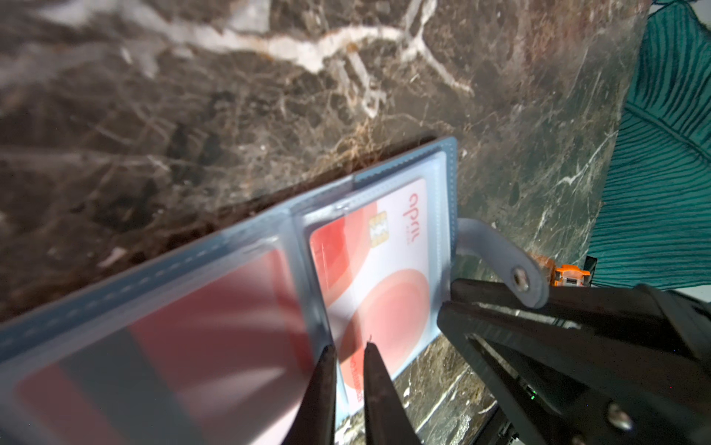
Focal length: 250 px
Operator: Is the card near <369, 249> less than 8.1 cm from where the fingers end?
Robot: yes
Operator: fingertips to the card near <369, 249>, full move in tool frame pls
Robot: right: 0.8 cm / up: 3.7 cm / forward: 1.4 cm
